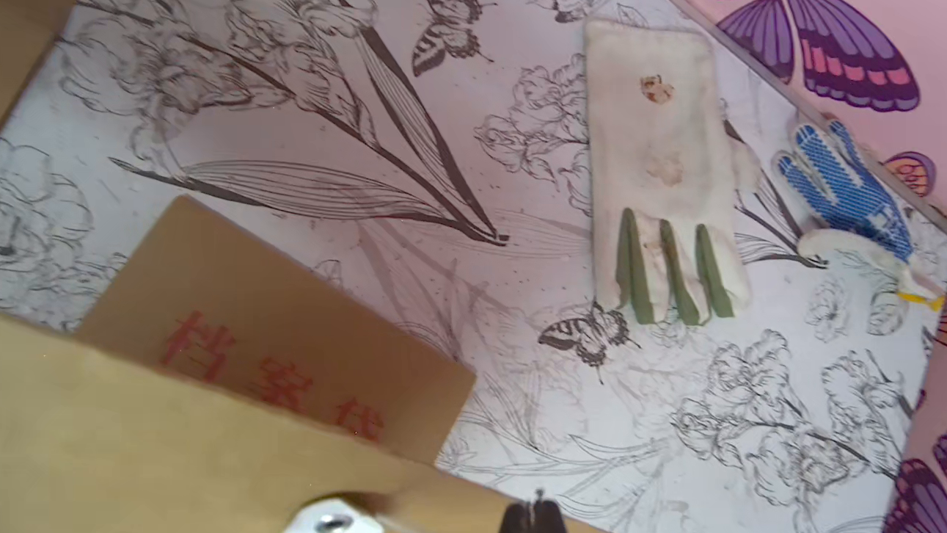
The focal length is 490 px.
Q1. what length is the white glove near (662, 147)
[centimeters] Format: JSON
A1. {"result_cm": 23.3}

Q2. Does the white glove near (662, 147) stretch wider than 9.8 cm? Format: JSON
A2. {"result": true}

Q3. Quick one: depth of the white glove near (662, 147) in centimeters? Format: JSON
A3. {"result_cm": 45.0}

